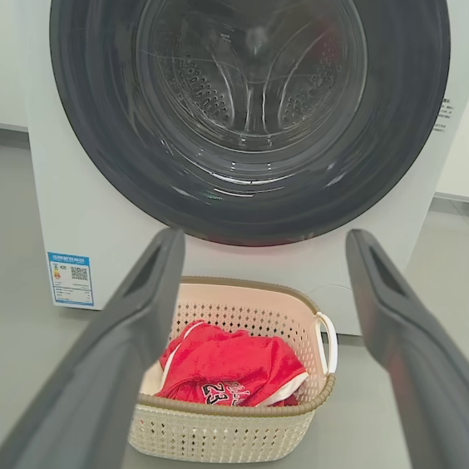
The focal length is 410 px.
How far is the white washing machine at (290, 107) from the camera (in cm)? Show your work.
True size: about 53.8 cm
Endpoints: (28, 107), (462, 107)
Apparent size = 462 - 28 = 434 px
Depth = focal length * true size / apparent size = 410 * 53.8 / 434 = 50.8 cm
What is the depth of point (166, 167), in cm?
50.1
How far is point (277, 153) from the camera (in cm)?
53.6
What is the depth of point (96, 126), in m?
0.458
